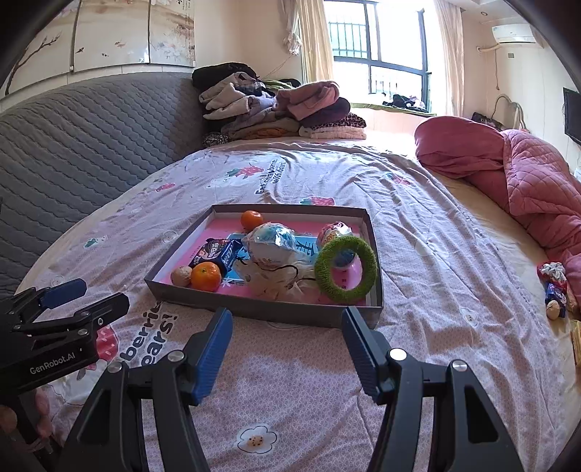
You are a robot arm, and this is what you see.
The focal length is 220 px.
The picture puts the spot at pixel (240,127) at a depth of 116.4 cm.
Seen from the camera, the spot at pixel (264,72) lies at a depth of 196.3 cm.
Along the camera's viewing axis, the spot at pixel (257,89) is 116.4 cm out.
